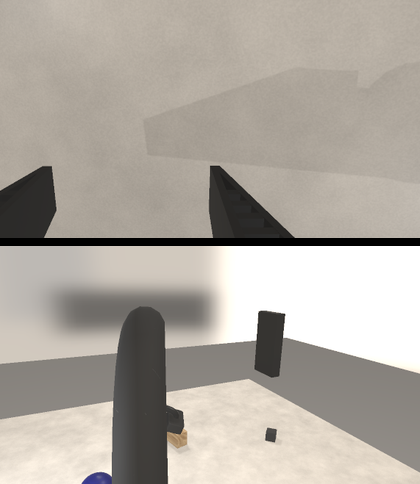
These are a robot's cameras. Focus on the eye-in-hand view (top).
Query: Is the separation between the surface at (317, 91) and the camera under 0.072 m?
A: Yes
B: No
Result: B
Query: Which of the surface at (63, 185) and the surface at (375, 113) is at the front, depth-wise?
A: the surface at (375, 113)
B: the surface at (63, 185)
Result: A
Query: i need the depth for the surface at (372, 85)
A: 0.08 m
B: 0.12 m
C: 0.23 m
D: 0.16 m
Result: B
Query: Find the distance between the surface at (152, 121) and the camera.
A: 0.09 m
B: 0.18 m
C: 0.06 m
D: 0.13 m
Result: D
